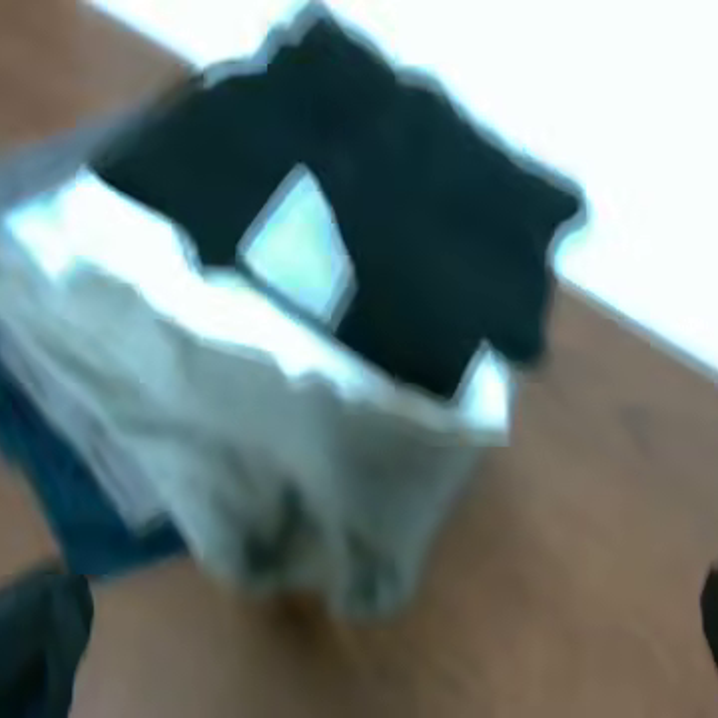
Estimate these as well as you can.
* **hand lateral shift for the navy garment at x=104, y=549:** 14.6 centimeters to the left.
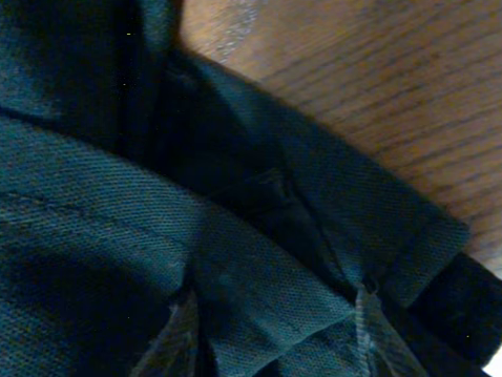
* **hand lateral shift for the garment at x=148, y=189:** 3.0 centimeters to the left.
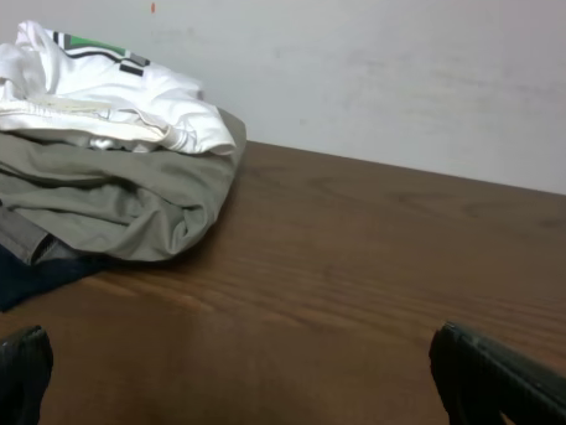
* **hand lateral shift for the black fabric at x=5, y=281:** 17.7 centimeters to the left.
